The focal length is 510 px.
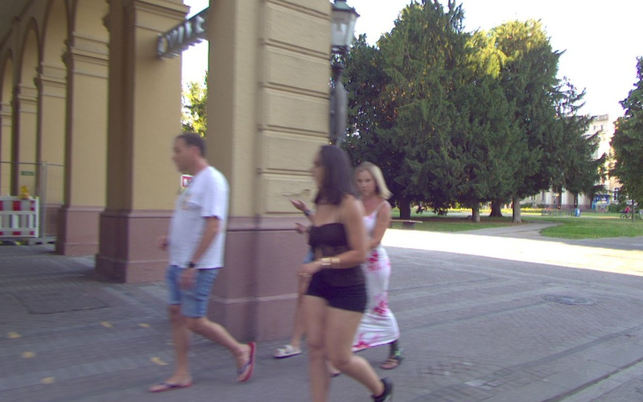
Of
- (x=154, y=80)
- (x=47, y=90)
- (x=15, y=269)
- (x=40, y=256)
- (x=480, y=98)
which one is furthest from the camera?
(x=480, y=98)

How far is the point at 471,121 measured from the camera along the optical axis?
95.3 ft

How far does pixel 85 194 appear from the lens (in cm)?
1107

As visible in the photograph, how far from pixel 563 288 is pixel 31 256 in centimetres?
985

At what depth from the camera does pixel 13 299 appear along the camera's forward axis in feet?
20.5

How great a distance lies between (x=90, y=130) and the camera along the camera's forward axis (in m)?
11.1

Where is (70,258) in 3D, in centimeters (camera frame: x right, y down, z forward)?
(-488, 108, 1006)

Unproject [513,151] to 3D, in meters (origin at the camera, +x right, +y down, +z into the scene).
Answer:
(11.48, -2.84, 30.44)

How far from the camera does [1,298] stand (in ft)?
20.7

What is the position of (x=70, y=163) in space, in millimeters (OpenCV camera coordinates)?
(-5330, -767, 10983)

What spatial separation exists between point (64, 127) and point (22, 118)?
19.4ft

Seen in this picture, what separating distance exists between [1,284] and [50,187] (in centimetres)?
698

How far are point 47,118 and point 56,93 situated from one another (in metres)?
0.68

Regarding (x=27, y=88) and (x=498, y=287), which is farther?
(x=27, y=88)

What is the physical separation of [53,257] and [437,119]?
947 inches

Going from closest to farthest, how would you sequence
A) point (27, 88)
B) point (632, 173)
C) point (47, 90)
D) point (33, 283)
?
1. point (33, 283)
2. point (47, 90)
3. point (27, 88)
4. point (632, 173)

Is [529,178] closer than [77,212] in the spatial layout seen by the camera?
No

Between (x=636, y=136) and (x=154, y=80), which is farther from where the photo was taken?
(x=636, y=136)

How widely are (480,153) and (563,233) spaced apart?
8.86 m

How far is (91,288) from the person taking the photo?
7109mm

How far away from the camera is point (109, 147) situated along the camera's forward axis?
8.53 meters

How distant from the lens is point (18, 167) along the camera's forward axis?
16.0 metres

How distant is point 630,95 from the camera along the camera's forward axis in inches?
1947
